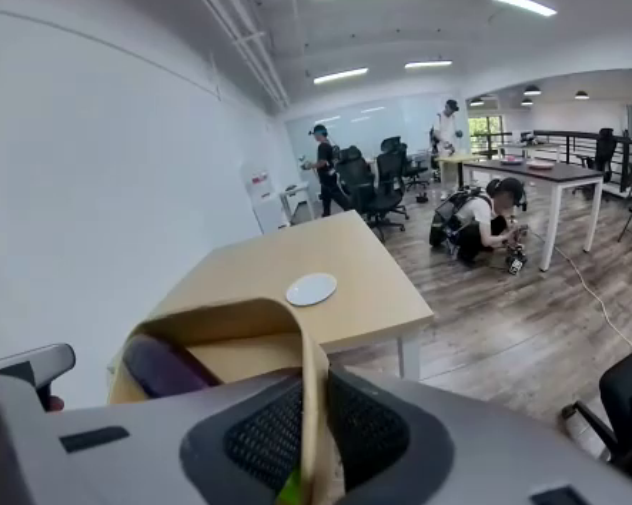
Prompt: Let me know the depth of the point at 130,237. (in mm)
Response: About 771 millimetres.

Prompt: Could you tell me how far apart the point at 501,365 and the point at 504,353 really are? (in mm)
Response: About 87 millimetres.

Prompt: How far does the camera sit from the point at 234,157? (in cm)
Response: About 210.8 centimetres.

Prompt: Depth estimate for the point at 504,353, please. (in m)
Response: About 0.820 metres.

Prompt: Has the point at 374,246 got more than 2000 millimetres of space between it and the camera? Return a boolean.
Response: False

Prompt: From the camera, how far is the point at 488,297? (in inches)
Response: About 46.6 inches.

